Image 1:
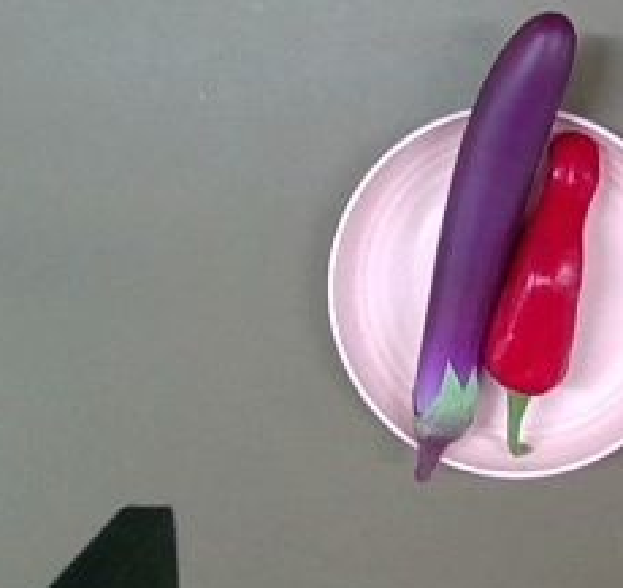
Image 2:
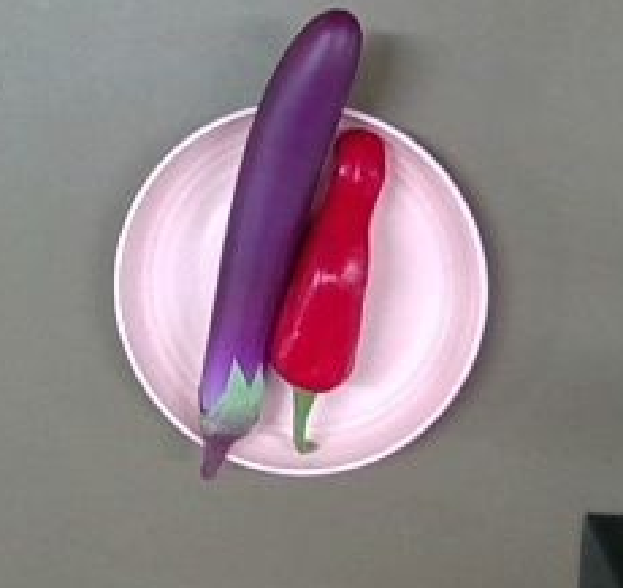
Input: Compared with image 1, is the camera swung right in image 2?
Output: Yes.
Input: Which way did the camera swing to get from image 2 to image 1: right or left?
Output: Left.
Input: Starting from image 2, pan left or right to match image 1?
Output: Left.
